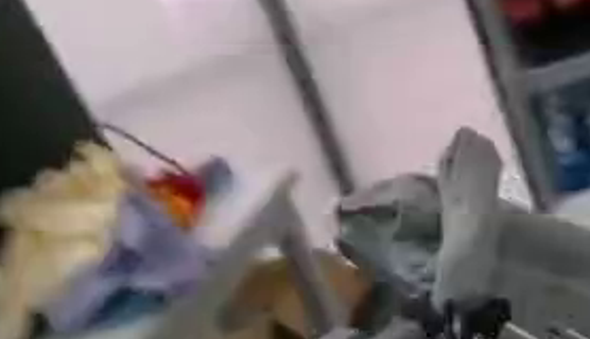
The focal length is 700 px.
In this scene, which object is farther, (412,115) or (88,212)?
(412,115)

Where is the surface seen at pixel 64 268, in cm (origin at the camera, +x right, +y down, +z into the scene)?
(-24.3, 10.5, 81.0)

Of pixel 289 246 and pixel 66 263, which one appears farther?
pixel 289 246

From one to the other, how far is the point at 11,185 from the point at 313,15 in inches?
49.23

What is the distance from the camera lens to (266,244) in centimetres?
102.5

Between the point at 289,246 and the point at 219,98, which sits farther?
the point at 219,98

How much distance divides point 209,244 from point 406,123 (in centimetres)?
127.0

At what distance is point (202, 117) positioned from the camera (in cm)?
231.9

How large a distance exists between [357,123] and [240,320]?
74.2 cm

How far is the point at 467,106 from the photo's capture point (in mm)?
2000

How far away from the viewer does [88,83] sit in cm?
241.7

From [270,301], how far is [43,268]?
1381 millimetres

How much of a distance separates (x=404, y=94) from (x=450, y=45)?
8.13 inches

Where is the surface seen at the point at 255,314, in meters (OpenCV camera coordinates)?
(-0.111, 0.449, 2.245)

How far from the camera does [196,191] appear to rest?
45.72 inches

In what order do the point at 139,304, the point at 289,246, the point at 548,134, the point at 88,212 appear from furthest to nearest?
the point at 548,134 > the point at 289,246 > the point at 88,212 > the point at 139,304

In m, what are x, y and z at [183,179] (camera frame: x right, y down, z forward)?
(-0.176, 0.014, 1.193)

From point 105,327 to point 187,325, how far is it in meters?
0.08

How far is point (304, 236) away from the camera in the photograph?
113.6 cm

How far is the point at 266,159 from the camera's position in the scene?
2.30 metres

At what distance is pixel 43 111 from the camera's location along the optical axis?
1086mm

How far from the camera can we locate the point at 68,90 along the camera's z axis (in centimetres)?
117.3

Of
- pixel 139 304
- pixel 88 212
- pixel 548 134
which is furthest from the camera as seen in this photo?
pixel 548 134
